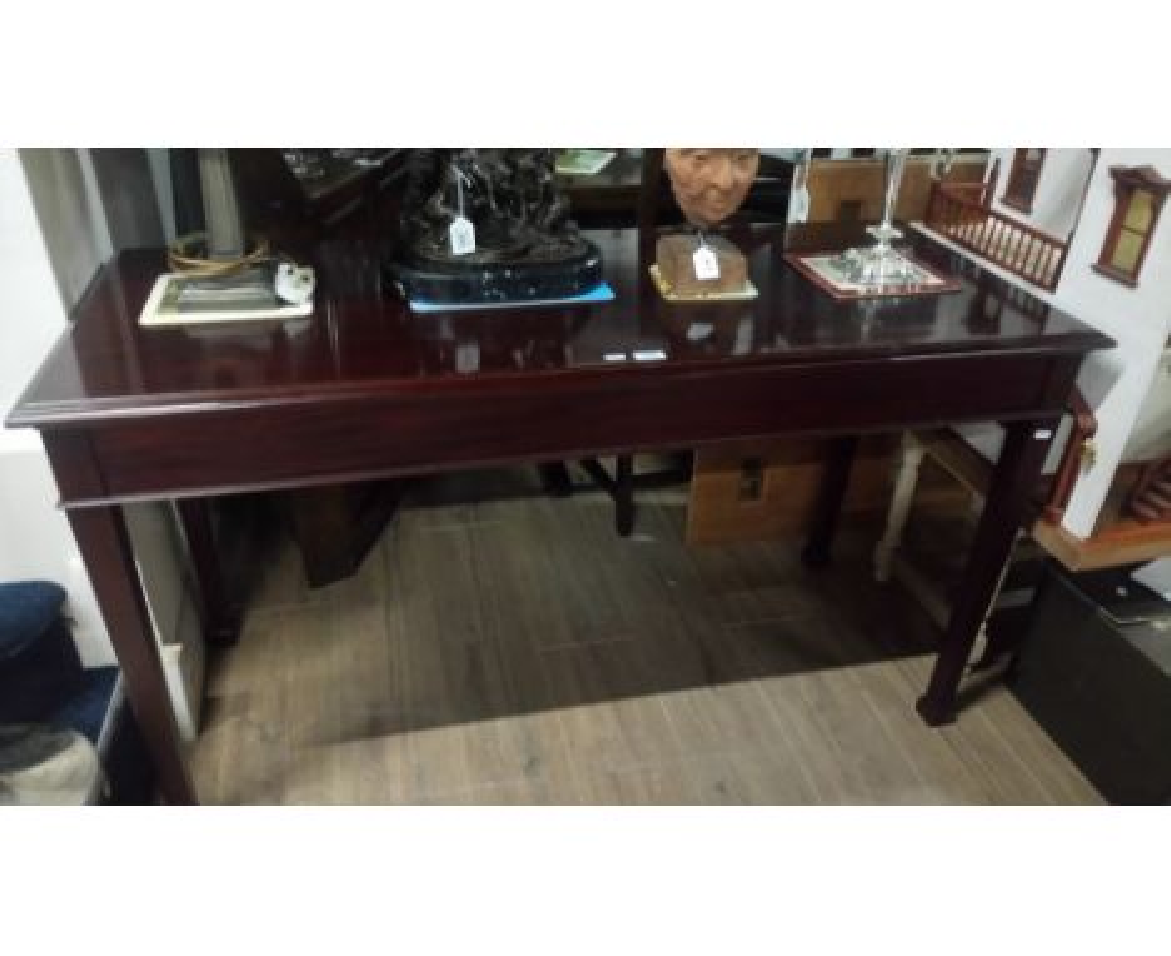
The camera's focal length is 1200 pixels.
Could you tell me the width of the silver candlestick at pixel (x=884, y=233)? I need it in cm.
12.1 centimetres
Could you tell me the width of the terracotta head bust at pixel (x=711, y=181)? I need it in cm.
13.0 centimetres
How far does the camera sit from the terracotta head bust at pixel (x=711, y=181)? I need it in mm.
1716 millimetres
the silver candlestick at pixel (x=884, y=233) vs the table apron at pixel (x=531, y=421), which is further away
the silver candlestick
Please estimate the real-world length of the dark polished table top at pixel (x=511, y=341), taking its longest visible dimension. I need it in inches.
56.7 inches
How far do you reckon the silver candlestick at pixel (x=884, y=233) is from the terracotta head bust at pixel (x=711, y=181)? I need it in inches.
13.5 inches
